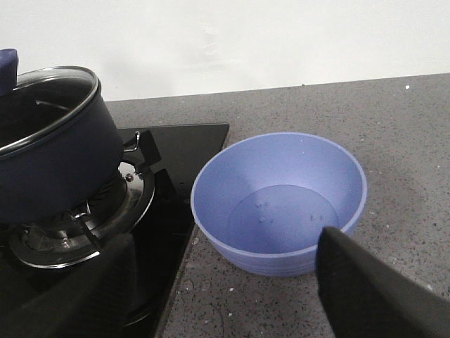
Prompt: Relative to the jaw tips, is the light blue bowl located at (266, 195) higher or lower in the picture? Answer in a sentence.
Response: In the picture, the light blue bowl located at (266, 195) appears higher than the jaw tips.

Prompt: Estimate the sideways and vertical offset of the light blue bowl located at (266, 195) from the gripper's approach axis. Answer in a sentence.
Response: The gripper should go 4.3 cm to the right and 9.0 cm down.

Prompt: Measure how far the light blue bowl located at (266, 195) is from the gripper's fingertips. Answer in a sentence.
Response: From the end effector fingertips to the light blue bowl located at (266, 195) it is 25.0 cm.

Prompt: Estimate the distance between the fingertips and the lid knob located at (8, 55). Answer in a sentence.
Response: The lid knob located at (8, 55) sits 30.8 cm from the gripper's fingertips.

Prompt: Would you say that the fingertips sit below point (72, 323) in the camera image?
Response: No.

